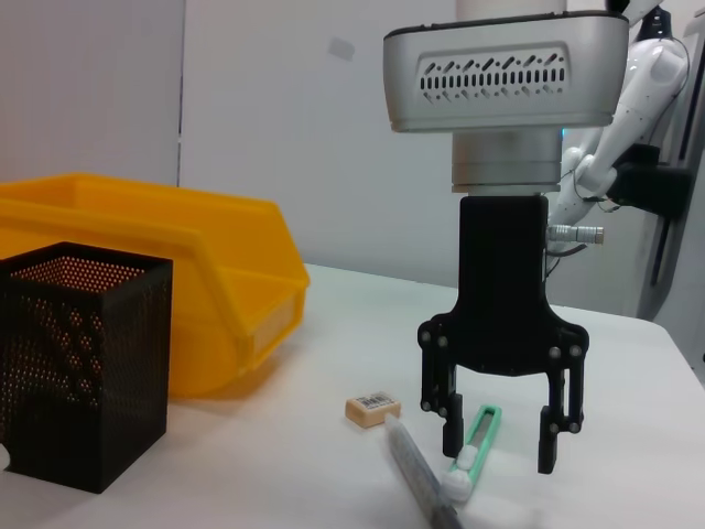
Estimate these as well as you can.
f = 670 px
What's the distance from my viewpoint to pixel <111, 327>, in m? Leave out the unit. 0.333
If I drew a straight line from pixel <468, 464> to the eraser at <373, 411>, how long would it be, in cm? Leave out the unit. 7.7
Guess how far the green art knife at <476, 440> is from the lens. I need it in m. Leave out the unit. 0.434
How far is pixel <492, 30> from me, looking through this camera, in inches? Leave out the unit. 10.3
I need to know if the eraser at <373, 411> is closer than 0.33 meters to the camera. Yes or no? no
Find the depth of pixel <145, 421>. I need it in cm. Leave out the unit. 38.6
